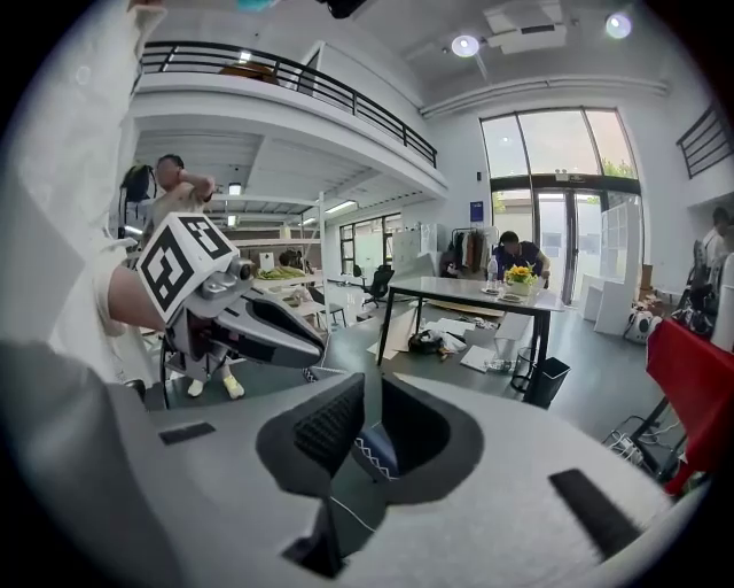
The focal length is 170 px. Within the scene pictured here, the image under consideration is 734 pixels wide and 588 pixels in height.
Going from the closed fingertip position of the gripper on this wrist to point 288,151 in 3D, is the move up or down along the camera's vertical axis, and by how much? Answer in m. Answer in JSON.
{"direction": "up", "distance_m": 2.190}

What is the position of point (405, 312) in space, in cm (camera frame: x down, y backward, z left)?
(24.5, -169.0, -36.9)

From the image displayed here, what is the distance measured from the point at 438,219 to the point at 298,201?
3654 mm

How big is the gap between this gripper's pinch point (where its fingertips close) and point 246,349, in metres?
0.102

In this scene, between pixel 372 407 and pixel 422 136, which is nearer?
pixel 372 407

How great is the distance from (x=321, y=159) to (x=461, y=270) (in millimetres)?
3605

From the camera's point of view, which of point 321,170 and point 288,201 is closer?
point 288,201

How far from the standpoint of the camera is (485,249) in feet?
10.358

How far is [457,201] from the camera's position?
3708 mm

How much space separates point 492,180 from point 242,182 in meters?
5.406

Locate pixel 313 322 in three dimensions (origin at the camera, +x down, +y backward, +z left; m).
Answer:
(0.478, -2.362, 0.775)

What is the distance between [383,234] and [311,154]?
378.1 cm

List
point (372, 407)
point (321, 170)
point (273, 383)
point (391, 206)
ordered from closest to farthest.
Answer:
point (372, 407) → point (273, 383) → point (321, 170) → point (391, 206)

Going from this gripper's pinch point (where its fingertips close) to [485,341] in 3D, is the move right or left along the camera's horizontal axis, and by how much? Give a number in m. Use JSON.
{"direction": "right", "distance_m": 1.368}

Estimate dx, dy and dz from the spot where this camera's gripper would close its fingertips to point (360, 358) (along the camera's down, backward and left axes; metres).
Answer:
(0.638, -1.516, 0.069)

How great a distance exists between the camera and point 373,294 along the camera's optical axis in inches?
157.23

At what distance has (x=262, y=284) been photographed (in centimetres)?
165.3

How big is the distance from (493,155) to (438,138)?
5.015ft

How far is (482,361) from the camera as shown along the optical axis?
4.532 feet

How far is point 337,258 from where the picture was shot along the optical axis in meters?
7.336

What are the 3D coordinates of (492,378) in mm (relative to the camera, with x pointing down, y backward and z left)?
(754, -1171, -1039)

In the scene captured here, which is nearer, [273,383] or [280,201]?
[273,383]

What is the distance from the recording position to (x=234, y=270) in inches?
6.36

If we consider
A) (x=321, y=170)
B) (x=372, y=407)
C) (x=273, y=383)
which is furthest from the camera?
(x=321, y=170)

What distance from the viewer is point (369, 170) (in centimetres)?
299.9

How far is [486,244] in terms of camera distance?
3.146 meters

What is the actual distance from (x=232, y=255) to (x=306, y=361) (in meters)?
0.143
